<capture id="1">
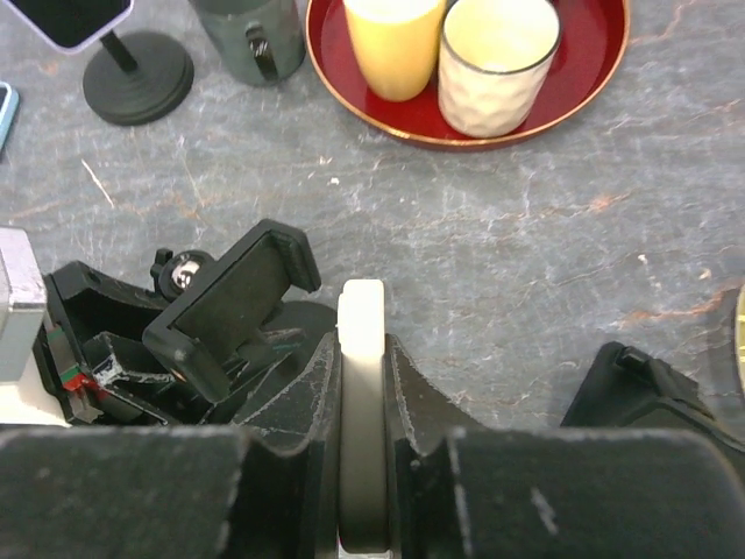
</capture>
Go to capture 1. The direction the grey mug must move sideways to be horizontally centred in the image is right.
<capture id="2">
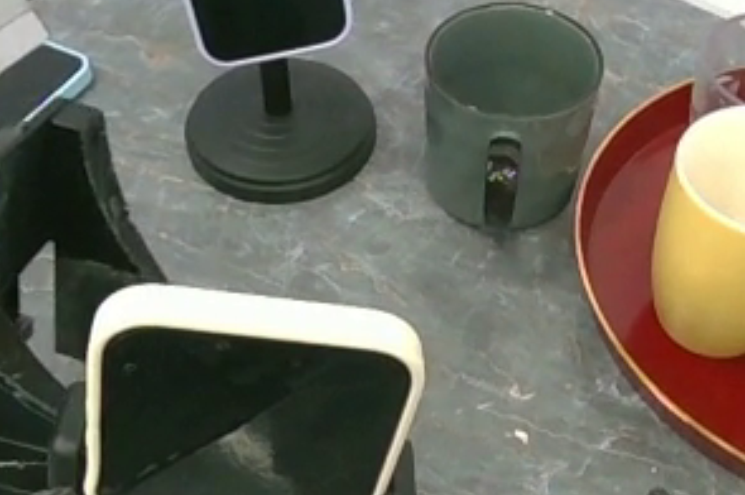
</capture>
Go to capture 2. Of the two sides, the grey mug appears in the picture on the right.
